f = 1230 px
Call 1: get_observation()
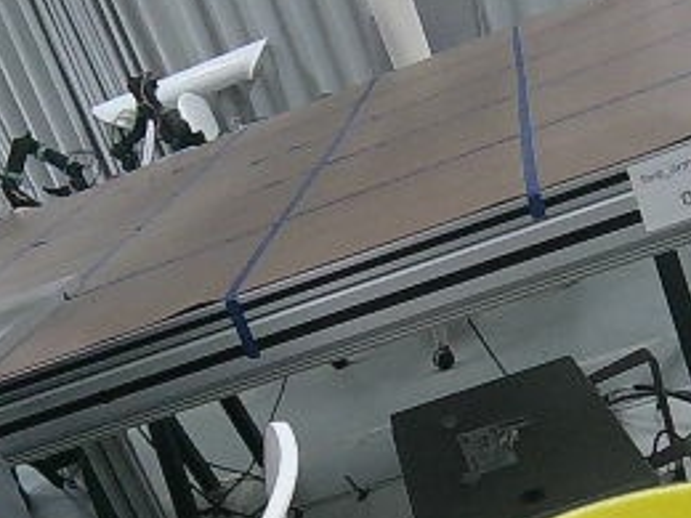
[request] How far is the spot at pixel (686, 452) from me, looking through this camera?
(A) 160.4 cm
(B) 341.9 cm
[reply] (A)
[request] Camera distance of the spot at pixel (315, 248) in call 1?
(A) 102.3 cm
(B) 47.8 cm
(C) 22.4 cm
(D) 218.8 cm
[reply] (A)
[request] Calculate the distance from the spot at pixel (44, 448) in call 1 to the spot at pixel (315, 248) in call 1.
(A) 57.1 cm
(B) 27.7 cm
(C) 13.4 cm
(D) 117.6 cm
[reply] (B)
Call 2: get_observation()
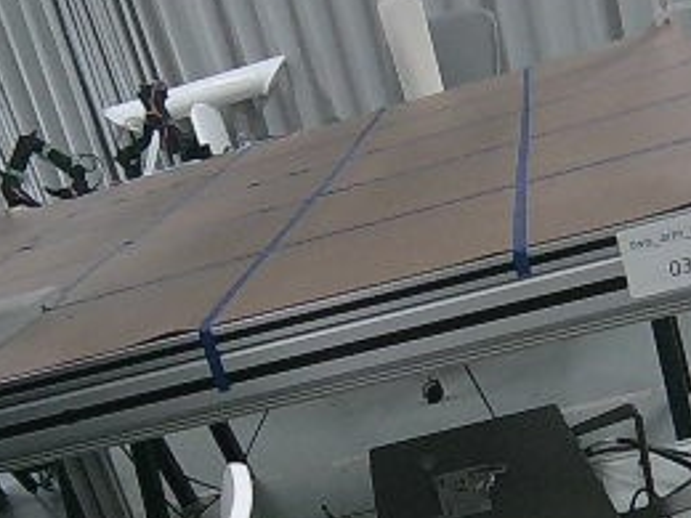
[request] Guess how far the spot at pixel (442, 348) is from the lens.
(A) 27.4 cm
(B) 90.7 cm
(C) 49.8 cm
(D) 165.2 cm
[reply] (B)
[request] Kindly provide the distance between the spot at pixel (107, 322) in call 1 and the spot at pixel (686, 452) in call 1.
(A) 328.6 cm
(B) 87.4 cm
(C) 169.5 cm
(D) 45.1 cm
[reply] (B)
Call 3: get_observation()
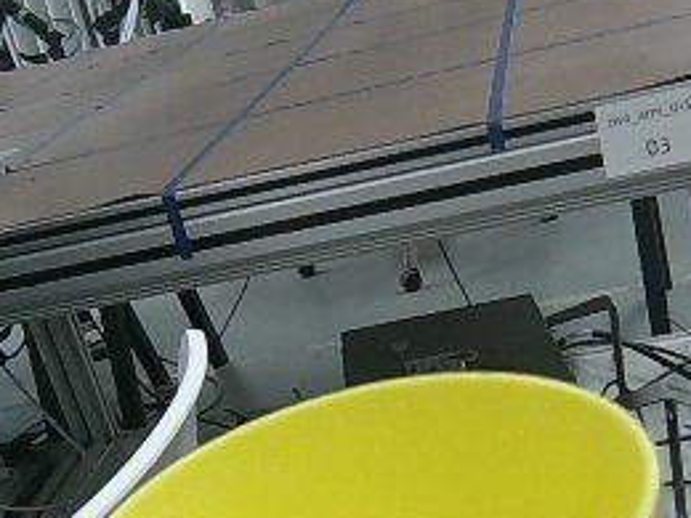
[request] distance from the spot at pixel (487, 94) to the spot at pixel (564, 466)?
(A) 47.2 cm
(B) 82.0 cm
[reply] (B)
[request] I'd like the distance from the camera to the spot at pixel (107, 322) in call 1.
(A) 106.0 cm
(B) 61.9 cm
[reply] (A)
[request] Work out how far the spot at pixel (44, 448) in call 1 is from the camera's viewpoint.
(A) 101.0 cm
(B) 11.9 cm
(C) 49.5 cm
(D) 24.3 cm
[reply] (A)
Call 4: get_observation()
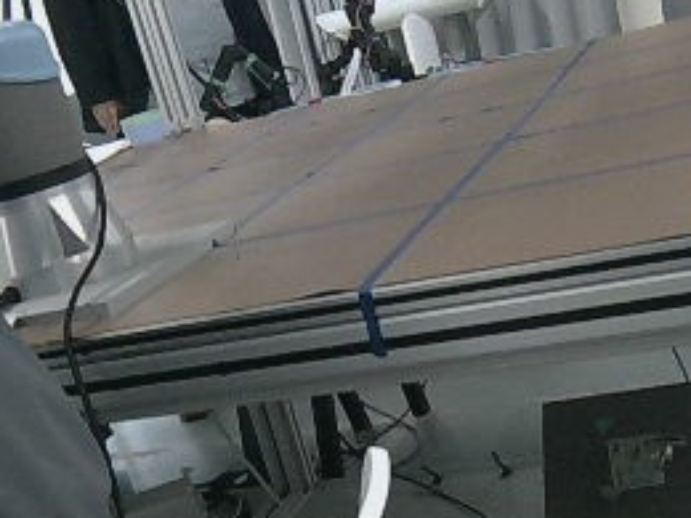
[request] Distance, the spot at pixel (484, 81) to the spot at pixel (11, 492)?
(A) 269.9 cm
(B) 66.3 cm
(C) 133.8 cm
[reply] (C)
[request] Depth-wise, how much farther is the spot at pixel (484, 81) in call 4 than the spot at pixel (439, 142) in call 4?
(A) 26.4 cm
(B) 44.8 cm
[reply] (B)
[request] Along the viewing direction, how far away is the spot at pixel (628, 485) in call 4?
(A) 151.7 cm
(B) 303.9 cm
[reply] (A)
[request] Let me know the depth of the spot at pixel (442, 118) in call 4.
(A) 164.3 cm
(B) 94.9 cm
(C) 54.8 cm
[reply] (A)
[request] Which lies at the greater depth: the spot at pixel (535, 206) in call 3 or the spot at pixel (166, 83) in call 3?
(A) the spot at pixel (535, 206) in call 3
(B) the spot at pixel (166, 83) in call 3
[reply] (B)
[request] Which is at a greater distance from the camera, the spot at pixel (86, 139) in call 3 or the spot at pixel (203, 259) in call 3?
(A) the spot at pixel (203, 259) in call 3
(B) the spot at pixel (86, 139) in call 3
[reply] (B)
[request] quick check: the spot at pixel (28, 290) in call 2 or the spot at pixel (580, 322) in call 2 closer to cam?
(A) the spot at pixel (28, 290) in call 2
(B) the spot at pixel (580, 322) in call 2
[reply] (B)
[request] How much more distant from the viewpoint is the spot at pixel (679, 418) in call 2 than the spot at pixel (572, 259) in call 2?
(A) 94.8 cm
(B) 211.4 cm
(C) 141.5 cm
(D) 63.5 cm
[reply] (C)
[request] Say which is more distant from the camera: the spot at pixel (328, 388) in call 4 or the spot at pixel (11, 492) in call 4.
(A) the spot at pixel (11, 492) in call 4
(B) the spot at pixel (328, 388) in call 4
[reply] (B)
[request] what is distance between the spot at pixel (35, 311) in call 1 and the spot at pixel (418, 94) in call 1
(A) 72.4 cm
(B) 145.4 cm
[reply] (A)
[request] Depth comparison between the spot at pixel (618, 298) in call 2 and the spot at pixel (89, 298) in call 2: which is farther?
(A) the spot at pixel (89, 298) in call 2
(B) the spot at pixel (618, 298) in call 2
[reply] (A)
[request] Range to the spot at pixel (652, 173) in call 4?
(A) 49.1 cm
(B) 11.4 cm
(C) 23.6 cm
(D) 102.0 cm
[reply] (D)
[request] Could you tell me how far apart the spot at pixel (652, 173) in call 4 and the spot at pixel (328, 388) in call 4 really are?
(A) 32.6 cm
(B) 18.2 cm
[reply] (A)
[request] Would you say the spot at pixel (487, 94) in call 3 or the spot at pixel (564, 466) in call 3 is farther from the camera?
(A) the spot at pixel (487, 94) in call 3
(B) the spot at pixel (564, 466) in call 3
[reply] (A)
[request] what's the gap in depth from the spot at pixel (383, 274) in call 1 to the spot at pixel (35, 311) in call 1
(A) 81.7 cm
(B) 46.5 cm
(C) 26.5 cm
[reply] (C)
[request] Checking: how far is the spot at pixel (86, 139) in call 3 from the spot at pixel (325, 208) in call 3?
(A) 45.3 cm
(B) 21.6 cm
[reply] (A)
